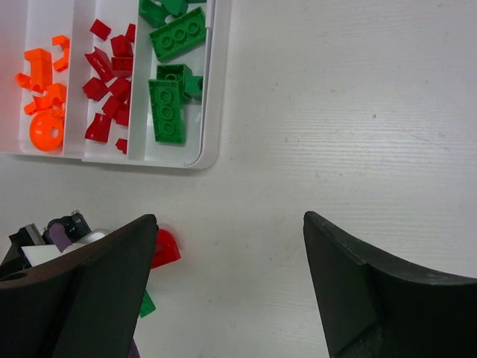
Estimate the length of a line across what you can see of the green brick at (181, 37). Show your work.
Real size ≈ 3.5 cm
Edges: (173, 20), (188, 50)
Size in pixels = √((188 − 173)² + (50 − 20)²) = 34 px
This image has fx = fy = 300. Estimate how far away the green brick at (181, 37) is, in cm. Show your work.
Distance = focal length × real size / size in pixels = 300 × 3.5 / 34 = 30.9 cm
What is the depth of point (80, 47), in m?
0.33
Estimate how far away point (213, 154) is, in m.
0.30
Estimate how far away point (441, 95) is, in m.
0.27
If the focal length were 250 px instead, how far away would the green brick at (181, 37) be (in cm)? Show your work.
Distance = focal length × real size / size in pixels = 250 × 3.5 / 34 = 25.7 cm
